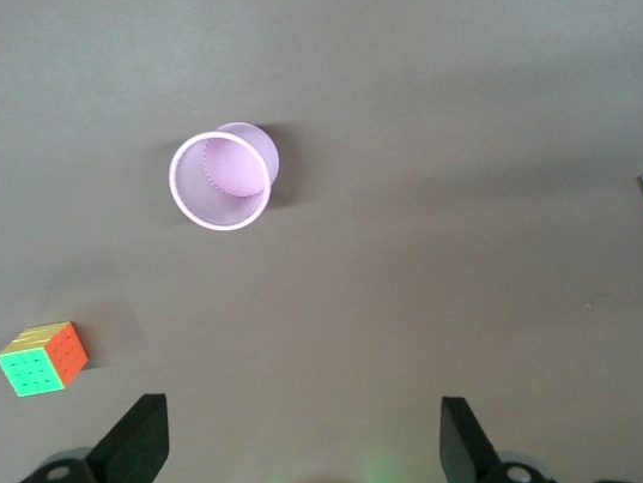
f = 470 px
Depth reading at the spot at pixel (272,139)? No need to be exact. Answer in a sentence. The camera is 49 cm from the spot at pixel (272,139).
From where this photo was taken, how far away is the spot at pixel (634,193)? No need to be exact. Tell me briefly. About 50 cm from the camera.
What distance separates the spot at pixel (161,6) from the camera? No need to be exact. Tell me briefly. Approximately 45 cm.
